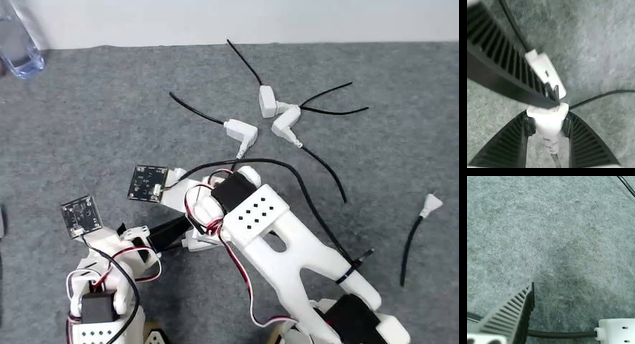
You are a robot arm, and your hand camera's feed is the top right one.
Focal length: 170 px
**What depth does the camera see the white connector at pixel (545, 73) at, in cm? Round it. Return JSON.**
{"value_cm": 18}

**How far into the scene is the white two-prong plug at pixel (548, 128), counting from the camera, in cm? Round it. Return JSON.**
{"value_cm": 12}

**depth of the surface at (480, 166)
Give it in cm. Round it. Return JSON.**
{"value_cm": 8}

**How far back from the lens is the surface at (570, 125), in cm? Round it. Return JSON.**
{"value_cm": 12}

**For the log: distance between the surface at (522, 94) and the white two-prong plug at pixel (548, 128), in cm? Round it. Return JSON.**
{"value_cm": 5}

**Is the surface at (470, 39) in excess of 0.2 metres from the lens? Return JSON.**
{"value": false}

